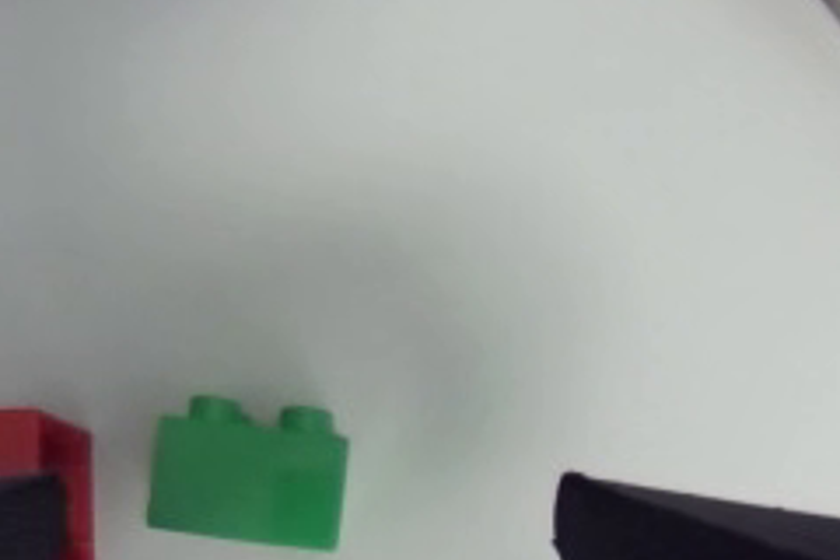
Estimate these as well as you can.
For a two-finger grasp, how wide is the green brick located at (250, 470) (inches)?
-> 0.8 inches
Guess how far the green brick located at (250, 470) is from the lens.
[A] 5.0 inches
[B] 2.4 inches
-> A
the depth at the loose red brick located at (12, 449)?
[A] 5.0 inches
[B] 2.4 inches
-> A
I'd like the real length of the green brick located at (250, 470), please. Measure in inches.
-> 1.3 inches
